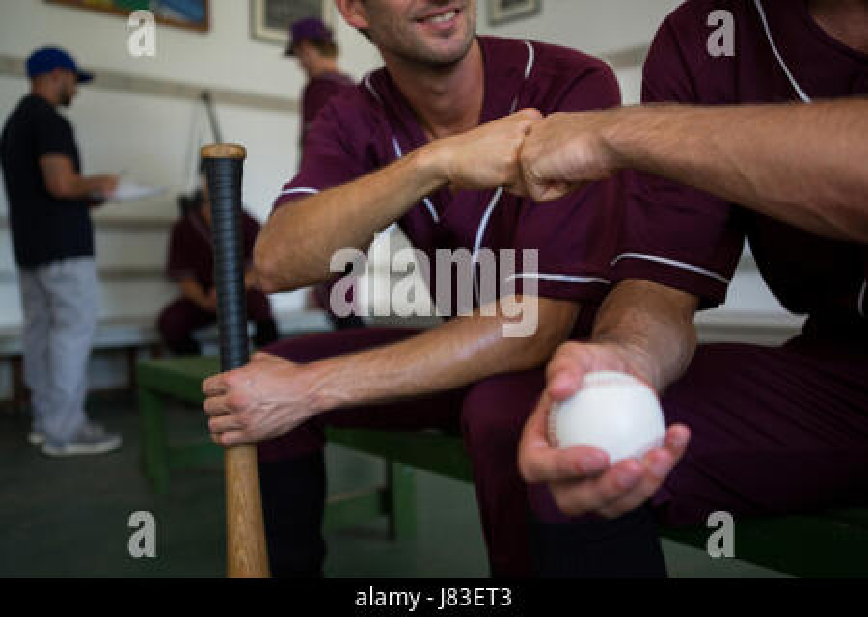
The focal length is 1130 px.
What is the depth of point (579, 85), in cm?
109.4
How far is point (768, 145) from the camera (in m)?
0.771
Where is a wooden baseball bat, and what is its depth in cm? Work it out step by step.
Location: (234, 357)
Endpoints: (222, 145), (245, 577)
Size in pixels = sqrt((245 - 222)^2 + (577 - 145)^2) = 433 px
True size: about 37.8 cm
Distance = focal length * true size / size in pixels = 1130 * 37.8 / 433 = 98.6 cm
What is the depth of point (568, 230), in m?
1.026
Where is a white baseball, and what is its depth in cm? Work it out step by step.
Location: (610, 417)
Endpoints: (550, 417), (662, 417)
Size in pixels = 662 - 550 = 112 px
True size: about 7.7 cm
Distance = focal length * true size / size in pixels = 1130 * 7.7 / 112 = 77.7 cm
